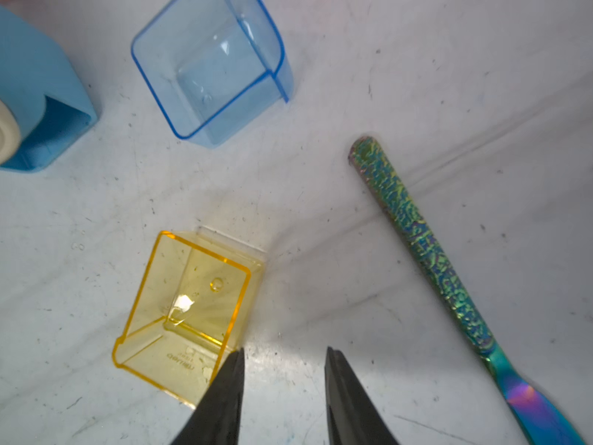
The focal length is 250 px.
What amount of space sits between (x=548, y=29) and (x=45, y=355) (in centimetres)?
30.9

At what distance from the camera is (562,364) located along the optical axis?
116 millimetres

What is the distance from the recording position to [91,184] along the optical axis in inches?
5.53

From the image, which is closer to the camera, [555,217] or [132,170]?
[555,217]

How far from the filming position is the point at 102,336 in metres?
0.14

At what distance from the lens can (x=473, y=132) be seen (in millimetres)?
119

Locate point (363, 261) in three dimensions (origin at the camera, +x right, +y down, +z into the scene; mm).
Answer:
(33, 18, 125)

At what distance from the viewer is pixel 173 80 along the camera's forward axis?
0.437ft

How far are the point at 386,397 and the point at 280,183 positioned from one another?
0.368ft

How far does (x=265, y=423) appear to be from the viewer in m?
0.13

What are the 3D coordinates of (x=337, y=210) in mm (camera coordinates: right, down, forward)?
(20, -5, 126)

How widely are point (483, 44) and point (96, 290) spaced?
23.3cm

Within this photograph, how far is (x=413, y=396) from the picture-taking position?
123mm

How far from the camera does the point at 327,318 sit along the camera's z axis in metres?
0.13

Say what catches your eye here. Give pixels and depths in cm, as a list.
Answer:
- blue tray (217, 72): 13.1 cm
- iridescent utensil (428, 250): 11.7 cm
- big blue sharpener (16, 76): 9.8 cm
- yellow tray (186, 308): 13.5 cm

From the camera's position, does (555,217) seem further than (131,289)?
No

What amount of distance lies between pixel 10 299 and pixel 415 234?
0.24m
